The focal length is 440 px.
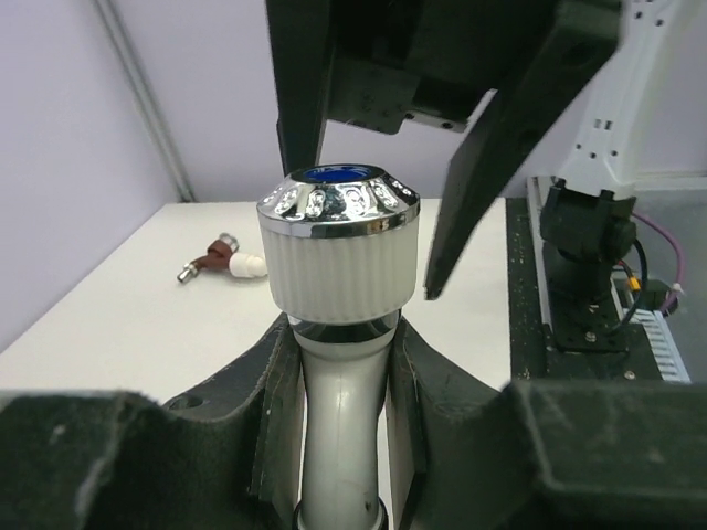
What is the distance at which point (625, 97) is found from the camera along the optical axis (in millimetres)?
388

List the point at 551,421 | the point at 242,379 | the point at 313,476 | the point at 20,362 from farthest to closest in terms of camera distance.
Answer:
the point at 20,362 → the point at 313,476 → the point at 242,379 → the point at 551,421

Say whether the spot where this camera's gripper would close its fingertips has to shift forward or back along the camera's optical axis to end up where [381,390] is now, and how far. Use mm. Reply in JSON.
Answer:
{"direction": "back", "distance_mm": 36}

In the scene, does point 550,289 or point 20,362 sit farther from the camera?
point 20,362

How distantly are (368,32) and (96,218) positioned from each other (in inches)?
30.30

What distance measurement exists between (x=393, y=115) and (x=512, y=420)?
0.173 metres

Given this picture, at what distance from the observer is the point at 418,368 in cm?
9.3

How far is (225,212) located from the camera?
853 millimetres

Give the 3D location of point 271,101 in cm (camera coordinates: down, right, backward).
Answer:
(-30.8, -15.4, -79.9)

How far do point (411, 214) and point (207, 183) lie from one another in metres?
0.937

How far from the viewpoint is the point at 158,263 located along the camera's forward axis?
2.429 feet

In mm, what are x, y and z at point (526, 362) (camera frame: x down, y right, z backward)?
(103, 185, -465)

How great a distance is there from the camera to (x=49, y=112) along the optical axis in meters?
0.676

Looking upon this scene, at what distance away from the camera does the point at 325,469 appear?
108 millimetres

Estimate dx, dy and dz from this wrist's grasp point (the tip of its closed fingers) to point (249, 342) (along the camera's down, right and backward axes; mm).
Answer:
(78, -131, -403)

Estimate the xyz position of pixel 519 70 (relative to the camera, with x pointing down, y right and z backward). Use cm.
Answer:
(-6.4, 5.4, -14.0)

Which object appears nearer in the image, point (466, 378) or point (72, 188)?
point (466, 378)

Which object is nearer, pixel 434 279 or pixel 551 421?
pixel 551 421

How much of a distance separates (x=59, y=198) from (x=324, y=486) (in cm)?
77.4

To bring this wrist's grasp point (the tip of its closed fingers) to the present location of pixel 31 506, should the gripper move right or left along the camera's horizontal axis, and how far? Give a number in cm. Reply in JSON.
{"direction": "left", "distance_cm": 1.9}

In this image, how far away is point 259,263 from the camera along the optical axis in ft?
2.079

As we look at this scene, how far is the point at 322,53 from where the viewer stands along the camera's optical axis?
13.7cm

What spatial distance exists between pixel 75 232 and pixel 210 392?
793 millimetres

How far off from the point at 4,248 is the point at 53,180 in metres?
0.132

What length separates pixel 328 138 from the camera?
81.4cm

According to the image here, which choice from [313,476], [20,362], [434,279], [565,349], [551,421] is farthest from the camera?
[20,362]

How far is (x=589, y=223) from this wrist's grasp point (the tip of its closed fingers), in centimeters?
37.3
